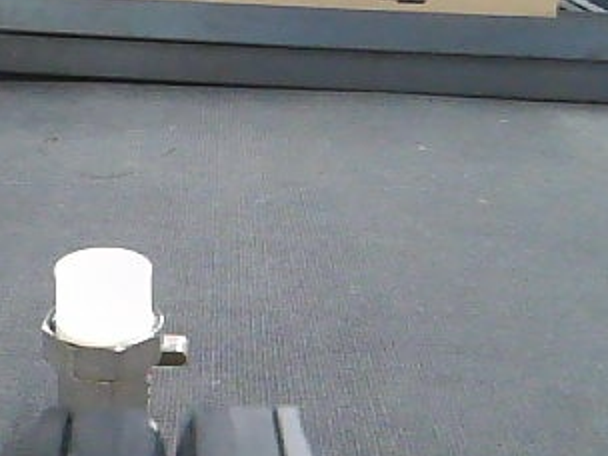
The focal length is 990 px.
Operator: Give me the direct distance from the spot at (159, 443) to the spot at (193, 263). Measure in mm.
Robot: about 466 mm
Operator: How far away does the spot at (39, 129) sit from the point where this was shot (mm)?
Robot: about 782 mm
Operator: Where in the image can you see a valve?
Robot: (107, 333)
